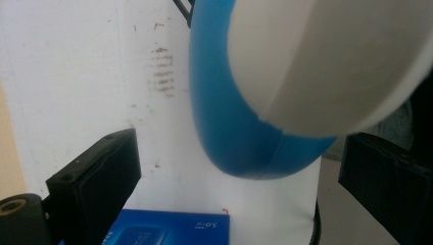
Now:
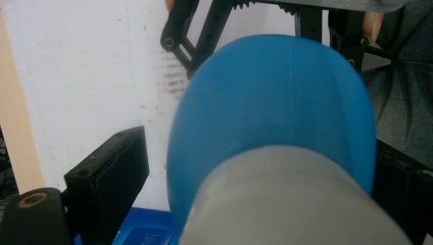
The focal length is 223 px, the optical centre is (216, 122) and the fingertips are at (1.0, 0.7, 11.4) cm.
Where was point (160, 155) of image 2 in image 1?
[151, 154]
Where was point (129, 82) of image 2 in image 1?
[118, 81]
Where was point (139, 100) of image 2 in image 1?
[129, 99]
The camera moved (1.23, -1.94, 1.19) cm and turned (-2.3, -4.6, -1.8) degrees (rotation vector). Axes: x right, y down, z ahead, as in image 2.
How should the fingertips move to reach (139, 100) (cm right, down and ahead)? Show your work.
Same point in image 1: (129, 99)
Lens distortion: small
Without the rotation = (129, 99) rotated by (2.3, 4.6, 1.8) degrees = (150, 88)
Parallax in y = 88 - 100 = -12 px
Pixels from centre = 88 - 122 = -34 px
Depth = (focal length × move down - pixels from centre × move ahead) / parallax = (223 × (-1.94) - (-34) × 1.19) / (-12) = (-432.62 - (-40.46)) / (-12) = -392.16 / (-12) = 32.7 cm
Right of the camera = (x - centre x) × depth / focal length = (139 - 216) × 32.7 / 223 = -11.3 cm
Down from the camera = (y - centre y) × depth / focal length = (100 - 122) × 32.7 / 223 = -3.2 cm
Offset = (right, down, depth) - fingertips = (-11.3, -3.2, 32.7) - (1.0, 0.7, 11.4) = (-12.3, -3.9, 21.3) cm
Is that point where the fingertips would close? no
